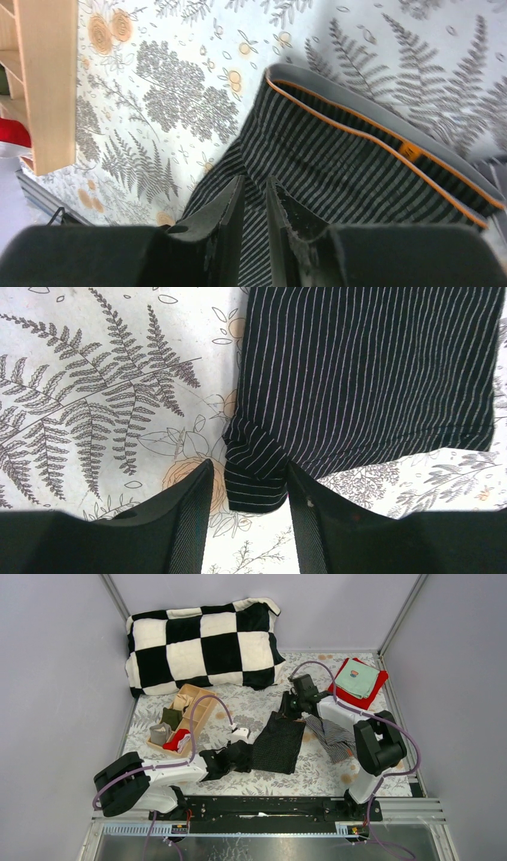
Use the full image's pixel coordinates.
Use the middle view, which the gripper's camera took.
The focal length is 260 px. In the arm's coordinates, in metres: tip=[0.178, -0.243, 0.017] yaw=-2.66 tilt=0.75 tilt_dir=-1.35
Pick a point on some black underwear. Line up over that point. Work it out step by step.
Black underwear: pixel (257, 478)
Spot straight below the gripper: (248, 462)
Offset right in the picture ≈ 0.007 m
Offset up in the picture ≈ -0.011 m
Picture right, in the arm's axes = (cos(yaw), sin(yaw)) = (cos(-2.66), sin(-2.66)) = (-0.886, -0.463)
Picture up, in the arm's axes = (-sin(yaw), cos(yaw)) = (0.463, -0.886)
Move = offset right * picture right + offset up * picture up = 0.007 * (-0.886, -0.463) + (-0.011) * (0.463, -0.886) = (-0.011, 0.007) m
Target = tip + move = (0.178, -0.243) + (-0.011, 0.007) = (0.167, -0.236) m
Length of the move = sqrt((-0.011)^2 + 0.007^2) = 0.013 m
Lined up before the move (within 0.02 m)? 0.013 < 0.02, so yes
